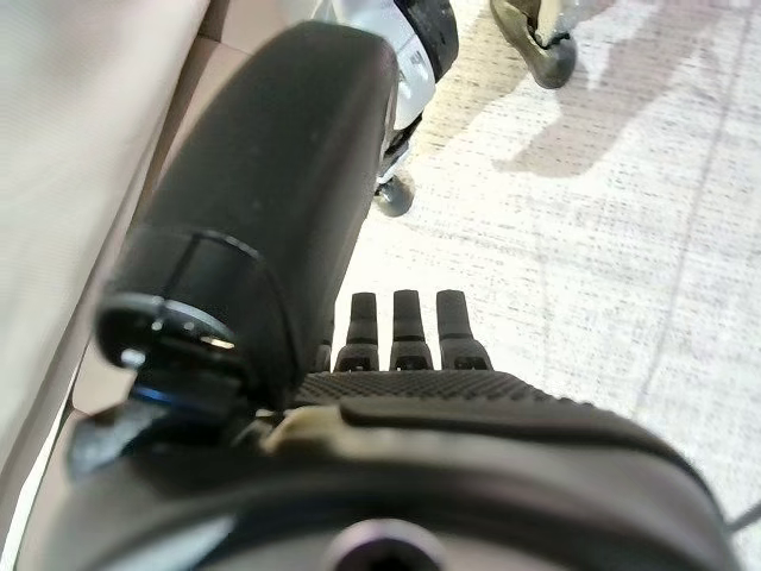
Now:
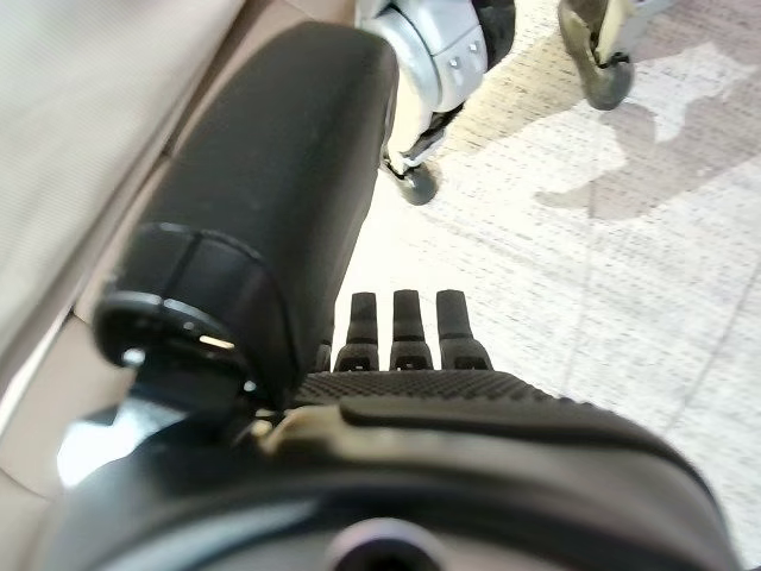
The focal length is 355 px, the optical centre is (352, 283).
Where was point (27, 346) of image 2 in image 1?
[33, 451]
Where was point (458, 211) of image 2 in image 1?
[437, 214]
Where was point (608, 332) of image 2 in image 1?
[606, 302]
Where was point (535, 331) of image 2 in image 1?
[537, 315]
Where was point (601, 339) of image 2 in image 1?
[601, 310]
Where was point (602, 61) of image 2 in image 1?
[544, 43]
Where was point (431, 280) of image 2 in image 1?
[423, 283]
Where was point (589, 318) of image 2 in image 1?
[585, 292]
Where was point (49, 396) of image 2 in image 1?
[65, 493]
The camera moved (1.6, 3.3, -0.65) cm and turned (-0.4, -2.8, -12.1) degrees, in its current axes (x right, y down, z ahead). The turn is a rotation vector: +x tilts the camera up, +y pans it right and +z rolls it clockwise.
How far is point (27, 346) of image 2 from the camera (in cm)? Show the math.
Match in image 1: (33, 451)
Lens distortion: small
With the camera's turn undone = (33, 451) rotated by (0.4, 2.8, 12.1) degrees = (38, 375)
Disparity in y = 375 - 346 = 29 px
Pixels from centre = 375 - 283 = 92 px
Depth = (focal length × move down - pixels from centre × move ahead) / disparity = (355 × 3.3 - 92 × (-0.65)) / 29 = (1171.5 - (-59.8)) / 29 = 1231.3 / 29 = 42.5 cm
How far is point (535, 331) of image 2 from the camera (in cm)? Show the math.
Match in image 1: (537, 315)
Lens distortion: small
With the camera's turn undone = (537, 315) rotated by (0.4, 2.8, 12.1) degrees = (548, 354)
Disparity in y = 354 - 331 = 23 px
Pixels from centre = 354 - 283 = 71 px
Depth = (focal length × move down - pixels from centre × move ahead) / disparity = (355 × 3.3 - 71 × (-0.65)) / 23 = (1171.5 - (-46.15)) / 23 = 1217.65 / 23 = 52.9 cm
